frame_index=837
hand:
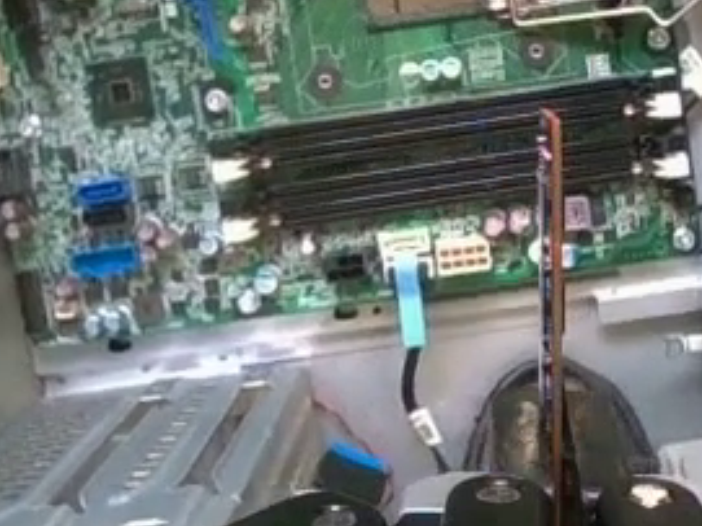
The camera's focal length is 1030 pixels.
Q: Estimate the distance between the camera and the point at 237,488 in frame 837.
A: 283 mm
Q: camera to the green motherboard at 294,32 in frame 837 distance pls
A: 356 mm
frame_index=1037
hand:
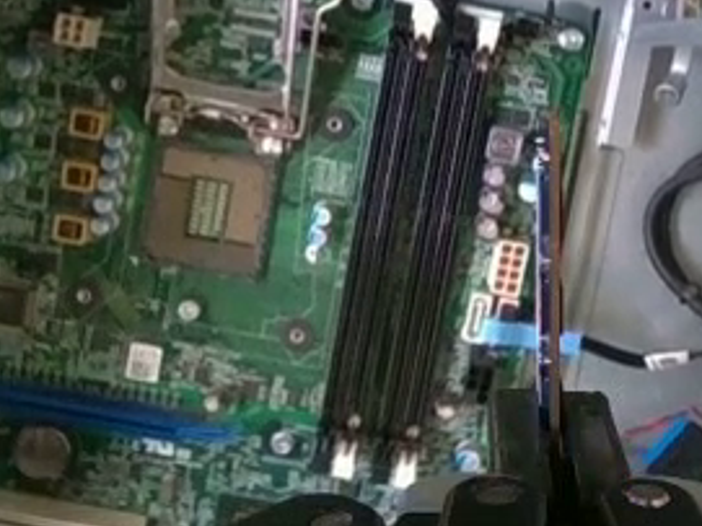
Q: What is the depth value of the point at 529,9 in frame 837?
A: 337 mm
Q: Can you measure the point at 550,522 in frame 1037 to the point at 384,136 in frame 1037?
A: 232 mm
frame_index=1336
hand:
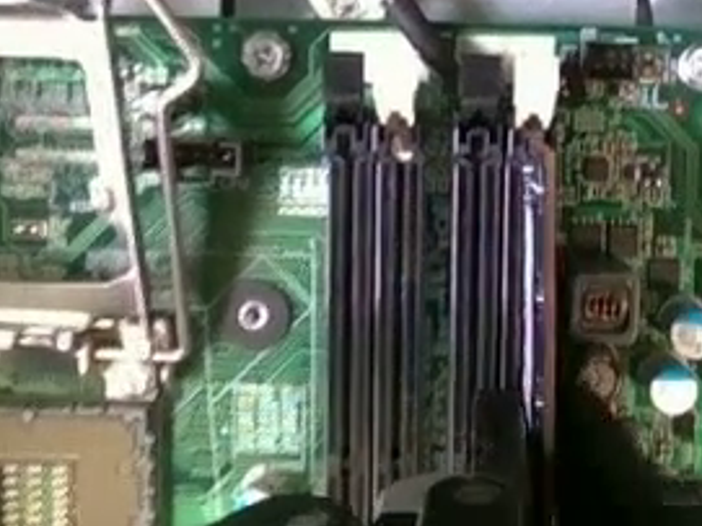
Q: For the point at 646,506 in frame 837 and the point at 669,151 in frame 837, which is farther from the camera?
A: the point at 669,151 in frame 837
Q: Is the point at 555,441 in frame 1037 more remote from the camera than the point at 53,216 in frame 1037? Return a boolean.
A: false
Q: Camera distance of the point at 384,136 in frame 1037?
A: 342 mm
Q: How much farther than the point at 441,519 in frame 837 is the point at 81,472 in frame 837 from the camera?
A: 195 mm
